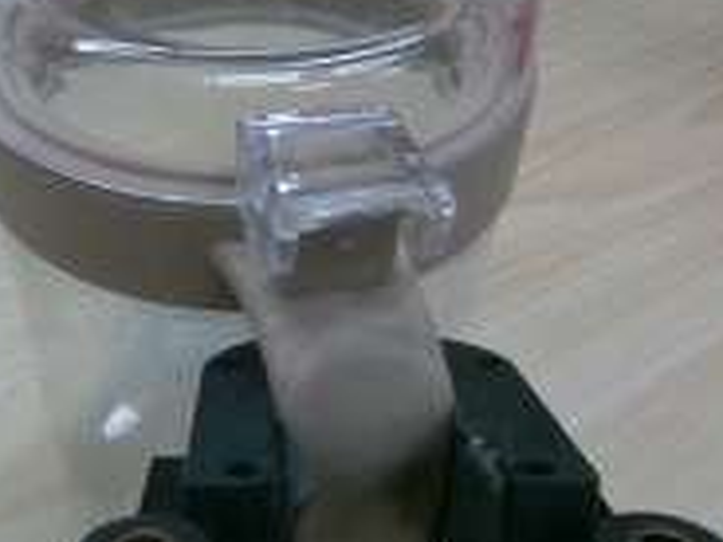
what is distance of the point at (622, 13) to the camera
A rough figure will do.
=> 34 centimetres
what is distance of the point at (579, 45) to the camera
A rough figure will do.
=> 32 centimetres
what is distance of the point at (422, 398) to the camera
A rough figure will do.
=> 9 centimetres
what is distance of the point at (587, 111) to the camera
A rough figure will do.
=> 29 centimetres
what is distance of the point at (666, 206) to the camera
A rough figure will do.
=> 25 centimetres
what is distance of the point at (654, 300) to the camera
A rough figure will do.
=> 22 centimetres
